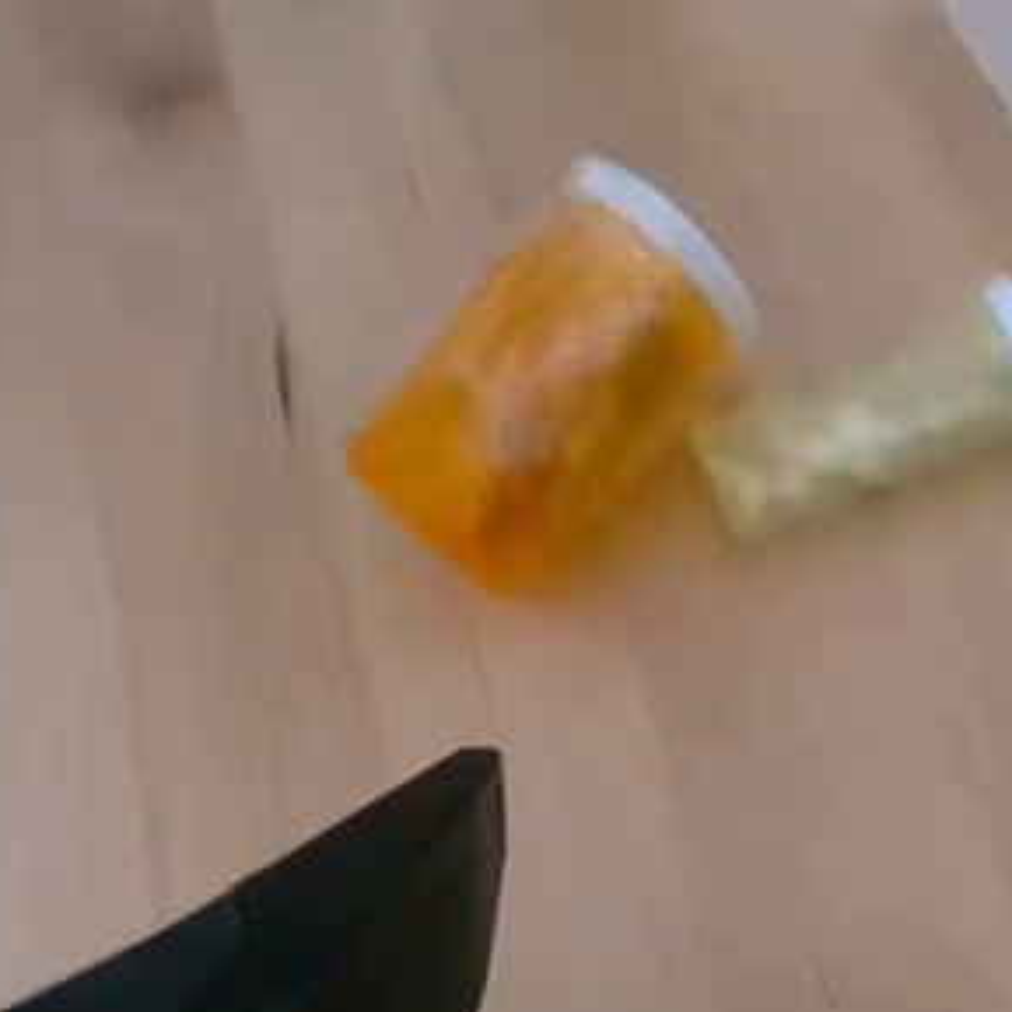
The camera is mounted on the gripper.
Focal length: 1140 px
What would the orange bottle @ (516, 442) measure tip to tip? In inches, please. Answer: Approx. 2.7 inches
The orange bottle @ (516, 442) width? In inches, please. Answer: Approx. 1.7 inches
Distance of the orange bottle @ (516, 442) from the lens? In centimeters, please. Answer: Approx. 18.2 centimeters
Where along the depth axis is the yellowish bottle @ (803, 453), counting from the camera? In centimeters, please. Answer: Approx. 20.9 centimeters
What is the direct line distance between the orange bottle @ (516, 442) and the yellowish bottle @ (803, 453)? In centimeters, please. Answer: Approx. 5.6 centimeters
